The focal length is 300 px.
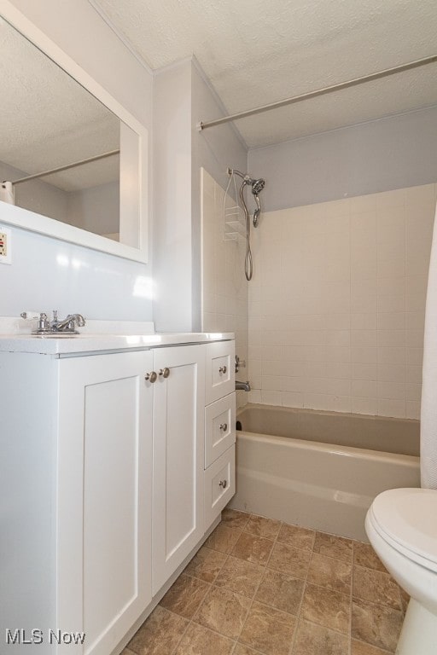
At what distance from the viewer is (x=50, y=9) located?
3.64 feet

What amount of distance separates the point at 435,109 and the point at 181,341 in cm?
230

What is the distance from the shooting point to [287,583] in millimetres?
1186

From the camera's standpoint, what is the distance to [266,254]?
7.82ft

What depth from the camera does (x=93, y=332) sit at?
1.27m

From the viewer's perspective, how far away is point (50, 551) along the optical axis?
625mm

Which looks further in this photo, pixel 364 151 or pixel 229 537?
pixel 364 151

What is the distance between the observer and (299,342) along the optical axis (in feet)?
7.44

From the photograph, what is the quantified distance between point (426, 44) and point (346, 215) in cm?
90

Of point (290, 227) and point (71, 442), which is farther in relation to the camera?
point (290, 227)

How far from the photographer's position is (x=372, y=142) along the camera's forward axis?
6.91 ft

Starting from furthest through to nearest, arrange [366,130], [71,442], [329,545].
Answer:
[366,130]
[329,545]
[71,442]

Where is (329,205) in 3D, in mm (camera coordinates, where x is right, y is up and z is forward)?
(806, 893, 2201)

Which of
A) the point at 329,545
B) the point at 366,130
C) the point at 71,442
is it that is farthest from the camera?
the point at 366,130

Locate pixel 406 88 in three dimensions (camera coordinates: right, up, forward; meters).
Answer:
(1.13, 1.44, 1.81)

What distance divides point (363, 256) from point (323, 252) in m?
0.26

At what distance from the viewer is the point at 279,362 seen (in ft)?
7.61

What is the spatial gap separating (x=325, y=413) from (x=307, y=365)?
353mm

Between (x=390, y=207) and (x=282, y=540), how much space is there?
2.10 m

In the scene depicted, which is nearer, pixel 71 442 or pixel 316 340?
pixel 71 442

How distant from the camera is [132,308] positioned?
4.96 feet

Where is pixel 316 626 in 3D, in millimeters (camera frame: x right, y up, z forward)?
(327, -1000, 1010)

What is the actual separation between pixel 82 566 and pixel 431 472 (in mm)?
1195
